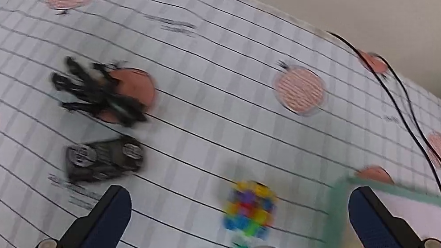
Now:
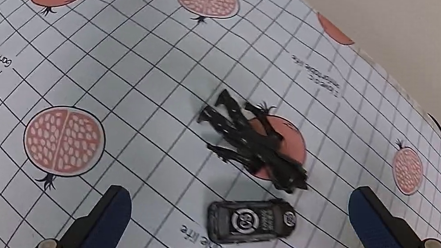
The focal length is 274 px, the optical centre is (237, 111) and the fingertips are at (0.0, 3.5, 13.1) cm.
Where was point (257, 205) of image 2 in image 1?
[100, 143]
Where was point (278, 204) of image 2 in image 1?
[122, 140]
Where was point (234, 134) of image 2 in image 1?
[81, 90]
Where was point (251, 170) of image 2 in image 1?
[94, 114]
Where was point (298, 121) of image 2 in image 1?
[148, 66]
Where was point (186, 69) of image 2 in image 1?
[51, 53]
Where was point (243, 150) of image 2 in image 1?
[89, 100]
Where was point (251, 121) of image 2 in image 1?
[95, 76]
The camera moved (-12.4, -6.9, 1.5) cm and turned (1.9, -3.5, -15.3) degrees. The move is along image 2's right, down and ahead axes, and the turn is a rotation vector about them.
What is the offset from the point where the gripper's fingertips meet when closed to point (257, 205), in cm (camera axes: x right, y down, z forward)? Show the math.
Same point in image 1: (100, 143)
Lens distortion: too large to triangulate
Depth by eye ≈ 19.5 cm
Right of the camera ≈ 1.5 cm
Down from the camera ≈ 6.9 cm
From the fingertips = (right, down, depth) - fingertips = (1.5, 6.9, 19.5) - (0.0, 3.5, 13.1) = (1.5, 3.4, 6.4) cm
Between the fingers? no
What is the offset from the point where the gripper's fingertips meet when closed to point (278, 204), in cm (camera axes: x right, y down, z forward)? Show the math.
Same point in image 1: (122, 140)
Lens distortion: too large to triangulate
Depth by eye ≈ 20.8 cm
Right of the camera ≈ 3.3 cm
Down from the camera ≈ 7.4 cm
From the fingertips = (right, down, depth) - fingertips = (3.3, 7.4, 20.8) - (0.0, 3.5, 13.1) = (3.3, 3.9, 7.7) cm
Between the fingers? no
